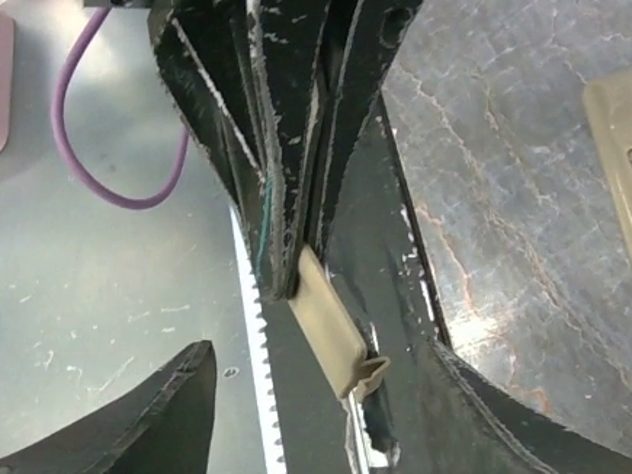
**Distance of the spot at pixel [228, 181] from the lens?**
18.4 centimetres

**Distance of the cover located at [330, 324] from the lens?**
16.2 centimetres

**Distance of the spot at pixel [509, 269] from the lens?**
36.9 centimetres

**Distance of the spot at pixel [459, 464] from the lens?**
9.8 centimetres

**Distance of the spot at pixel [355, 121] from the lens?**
15.7 centimetres

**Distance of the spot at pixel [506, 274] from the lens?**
36.9 centimetres

